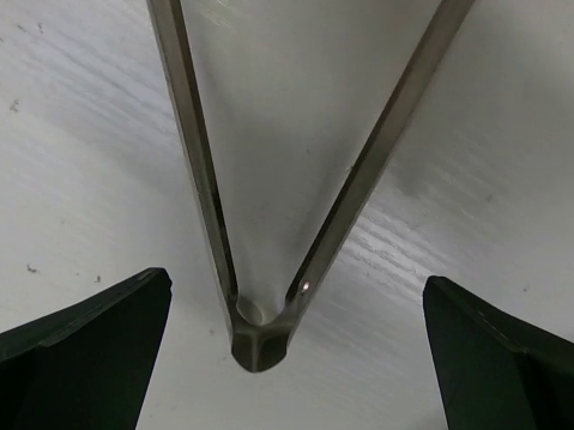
- pixel (306, 306) depth: 7.6 inches
- pixel (384, 120) camera depth: 5.9 inches
- estimated depth of pixel (569, 49): 5.3 inches
- pixel (132, 361)-pixel (7, 150) closer to camera: pixel (132, 361)
